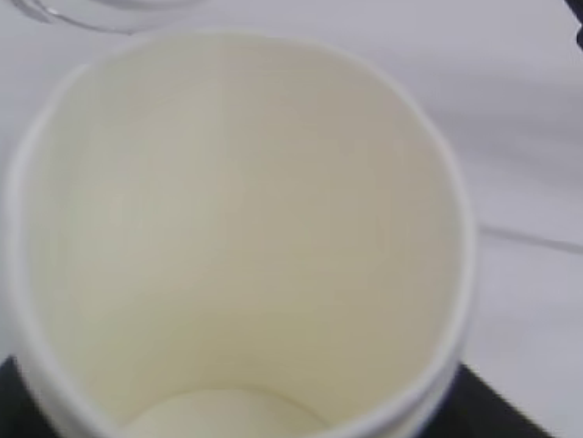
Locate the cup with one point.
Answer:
(241,310)

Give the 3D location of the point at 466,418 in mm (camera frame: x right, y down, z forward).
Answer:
(20, 23, 93)

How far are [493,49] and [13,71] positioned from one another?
10.08 inches

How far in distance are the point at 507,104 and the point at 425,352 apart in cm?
30.1

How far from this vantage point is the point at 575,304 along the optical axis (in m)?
0.285

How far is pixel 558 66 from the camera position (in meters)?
0.422

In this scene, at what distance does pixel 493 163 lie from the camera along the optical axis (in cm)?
34.7

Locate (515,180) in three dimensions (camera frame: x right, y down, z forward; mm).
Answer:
(94, -17, 339)

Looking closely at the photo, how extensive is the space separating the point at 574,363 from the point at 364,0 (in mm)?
277

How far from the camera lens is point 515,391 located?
25.1cm

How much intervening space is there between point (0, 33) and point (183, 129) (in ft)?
1.050

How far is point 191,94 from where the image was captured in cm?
11.9

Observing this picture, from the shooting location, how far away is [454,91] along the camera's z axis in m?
0.392

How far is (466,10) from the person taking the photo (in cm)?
46.8

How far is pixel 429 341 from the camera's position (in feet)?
0.363
